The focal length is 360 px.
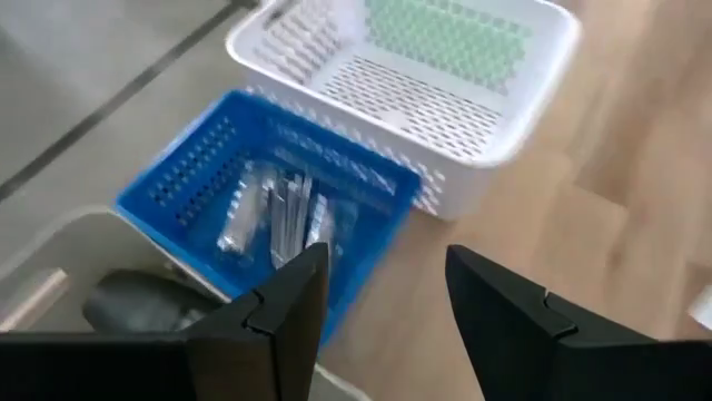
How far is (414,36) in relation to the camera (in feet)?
1.011

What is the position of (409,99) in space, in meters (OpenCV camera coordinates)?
(0.045, -0.089, 0.310)

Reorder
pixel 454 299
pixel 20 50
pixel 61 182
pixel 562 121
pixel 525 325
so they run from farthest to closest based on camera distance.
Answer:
pixel 20 50 > pixel 61 182 > pixel 562 121 > pixel 454 299 > pixel 525 325

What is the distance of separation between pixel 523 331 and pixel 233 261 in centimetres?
21.3

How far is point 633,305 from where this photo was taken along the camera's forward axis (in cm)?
22.4

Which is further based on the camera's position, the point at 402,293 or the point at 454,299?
the point at 402,293

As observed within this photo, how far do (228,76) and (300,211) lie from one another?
142.1 cm

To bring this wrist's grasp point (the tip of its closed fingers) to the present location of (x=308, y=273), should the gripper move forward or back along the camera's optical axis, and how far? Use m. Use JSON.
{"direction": "back", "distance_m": 0.027}

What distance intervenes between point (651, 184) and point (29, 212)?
163.2 cm

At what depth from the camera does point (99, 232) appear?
18.6cm

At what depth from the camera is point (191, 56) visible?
154.4 cm

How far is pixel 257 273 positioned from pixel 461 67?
23.2 centimetres

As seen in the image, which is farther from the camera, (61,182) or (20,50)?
(20,50)

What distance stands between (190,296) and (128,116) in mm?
1482

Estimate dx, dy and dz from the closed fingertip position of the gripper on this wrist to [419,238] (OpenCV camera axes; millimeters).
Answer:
(33, 6, 143)

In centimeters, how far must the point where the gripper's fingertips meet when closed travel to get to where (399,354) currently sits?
13.1

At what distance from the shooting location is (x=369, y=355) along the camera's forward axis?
217mm

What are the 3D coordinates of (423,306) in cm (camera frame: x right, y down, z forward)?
(4.2, 6.6, 23.0)

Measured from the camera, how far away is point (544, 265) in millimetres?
239

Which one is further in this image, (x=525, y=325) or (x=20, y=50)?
(x=20, y=50)

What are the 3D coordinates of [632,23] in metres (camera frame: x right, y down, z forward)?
(0.270, -0.176, 0.350)

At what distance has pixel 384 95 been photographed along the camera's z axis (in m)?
0.314

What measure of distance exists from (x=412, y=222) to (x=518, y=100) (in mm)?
130

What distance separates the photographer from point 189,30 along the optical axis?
1634mm

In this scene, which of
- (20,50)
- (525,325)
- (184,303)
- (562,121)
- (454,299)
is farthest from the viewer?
(20,50)

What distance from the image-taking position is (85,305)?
194 millimetres

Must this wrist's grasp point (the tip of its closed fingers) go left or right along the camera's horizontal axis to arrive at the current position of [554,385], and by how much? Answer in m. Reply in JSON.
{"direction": "right", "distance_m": 0.022}
